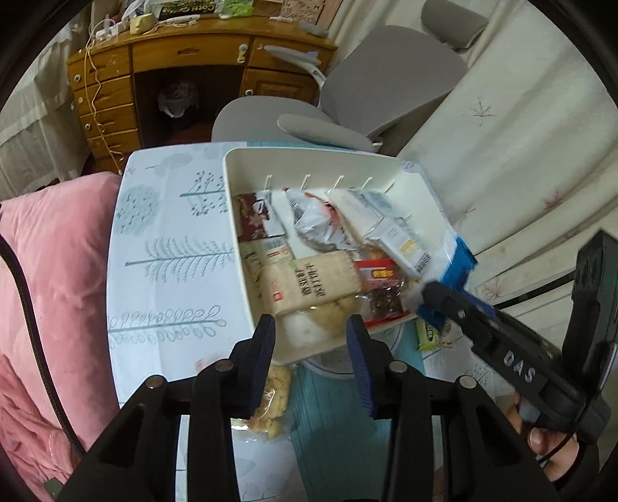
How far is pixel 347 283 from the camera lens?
0.28 meters

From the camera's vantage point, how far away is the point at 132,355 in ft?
0.69

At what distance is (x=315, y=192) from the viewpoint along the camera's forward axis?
0.38 meters

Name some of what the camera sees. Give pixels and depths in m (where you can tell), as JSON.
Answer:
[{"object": "grey chair", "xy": [386, 77], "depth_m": 0.510}, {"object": "counter", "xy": [174, 270], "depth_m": 0.266}, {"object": "wooden desk", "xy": [192, 58]}]

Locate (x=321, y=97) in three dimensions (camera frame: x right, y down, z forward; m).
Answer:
(0.056, -0.658, 0.790)

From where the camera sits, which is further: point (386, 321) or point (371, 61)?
point (371, 61)

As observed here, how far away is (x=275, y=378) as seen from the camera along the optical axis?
0.762 feet

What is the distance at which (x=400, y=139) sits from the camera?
22.60 inches

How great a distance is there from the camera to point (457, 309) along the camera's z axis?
16.2 centimetres

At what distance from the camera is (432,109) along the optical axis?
432 mm

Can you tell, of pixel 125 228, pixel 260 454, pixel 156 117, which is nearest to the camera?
pixel 260 454

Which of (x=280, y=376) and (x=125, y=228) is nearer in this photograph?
(x=280, y=376)

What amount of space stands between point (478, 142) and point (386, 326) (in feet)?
1.51

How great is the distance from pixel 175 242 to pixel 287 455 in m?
0.31

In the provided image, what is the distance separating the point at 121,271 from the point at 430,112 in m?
0.70

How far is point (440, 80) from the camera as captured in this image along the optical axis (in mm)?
375

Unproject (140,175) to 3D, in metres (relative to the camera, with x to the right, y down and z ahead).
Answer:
(-0.268, -0.139, 0.294)

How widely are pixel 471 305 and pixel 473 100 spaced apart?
472 millimetres
